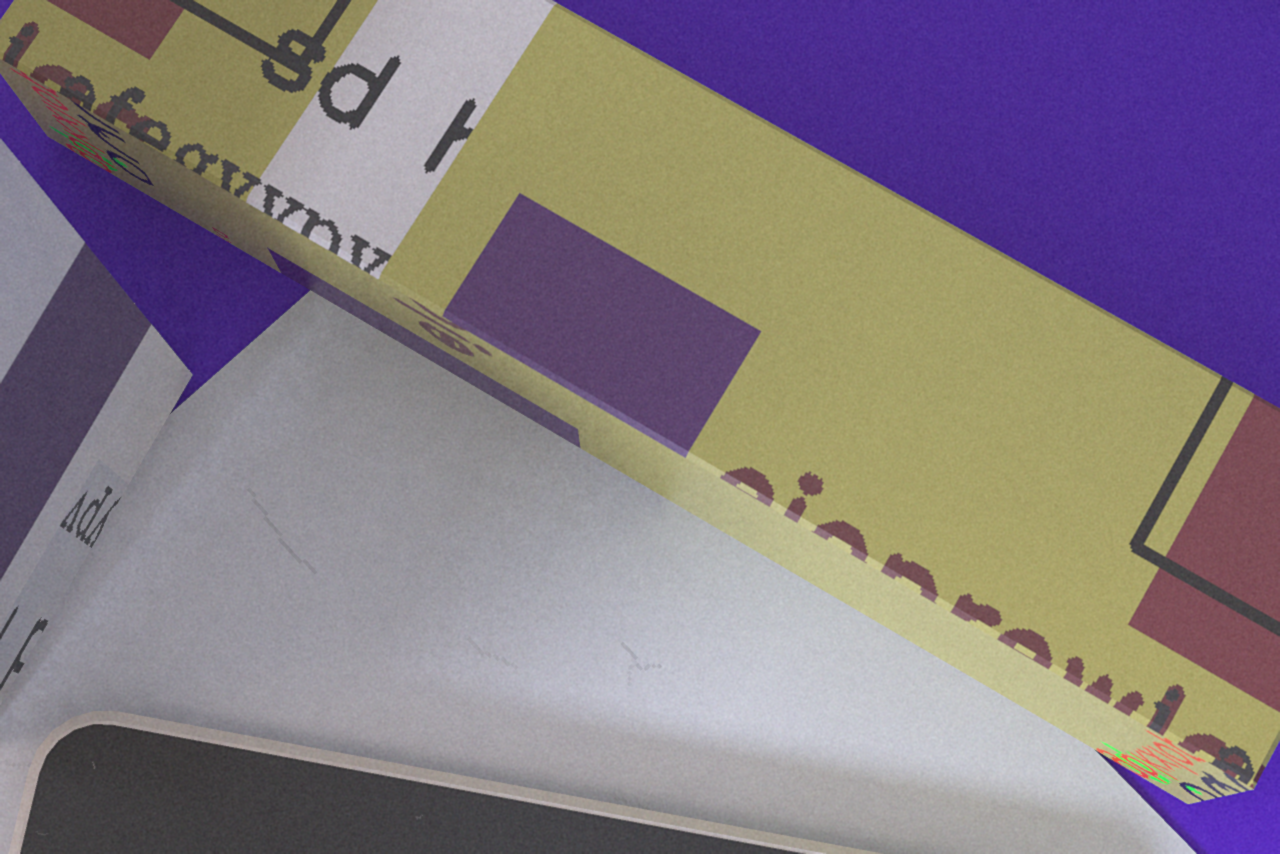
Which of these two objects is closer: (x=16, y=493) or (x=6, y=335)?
(x=6, y=335)

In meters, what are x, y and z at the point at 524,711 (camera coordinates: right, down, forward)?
(-0.016, 0.041, 0.321)

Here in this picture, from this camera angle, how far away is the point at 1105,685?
28.6 centimetres

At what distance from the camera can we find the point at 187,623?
32.4 cm

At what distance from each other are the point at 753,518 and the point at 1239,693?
0.067 m

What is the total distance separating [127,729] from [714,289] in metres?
0.102

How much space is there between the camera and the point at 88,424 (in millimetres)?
299

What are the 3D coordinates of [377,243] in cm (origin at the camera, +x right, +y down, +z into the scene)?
(-3.5, -2.4, 29.9)

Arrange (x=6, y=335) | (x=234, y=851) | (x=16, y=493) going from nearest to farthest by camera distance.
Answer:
(x=6, y=335)
(x=16, y=493)
(x=234, y=851)

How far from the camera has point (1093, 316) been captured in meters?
0.296

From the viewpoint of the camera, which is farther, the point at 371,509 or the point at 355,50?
the point at 371,509

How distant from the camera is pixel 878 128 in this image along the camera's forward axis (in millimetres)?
341

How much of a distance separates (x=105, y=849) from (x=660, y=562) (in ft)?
0.285

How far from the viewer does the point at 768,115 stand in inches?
13.44

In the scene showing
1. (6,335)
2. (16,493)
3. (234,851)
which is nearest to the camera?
(6,335)

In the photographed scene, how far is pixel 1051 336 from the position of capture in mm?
296

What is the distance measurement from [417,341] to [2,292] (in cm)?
8.2

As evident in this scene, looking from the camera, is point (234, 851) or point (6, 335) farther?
point (234, 851)

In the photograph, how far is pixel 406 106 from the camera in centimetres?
30.3

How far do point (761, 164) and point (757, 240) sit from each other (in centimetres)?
1.1

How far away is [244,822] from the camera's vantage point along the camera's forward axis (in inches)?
12.19

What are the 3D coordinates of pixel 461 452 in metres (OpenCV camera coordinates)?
(-0.026, 0.004, 0.329)

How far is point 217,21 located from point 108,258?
0.159 feet
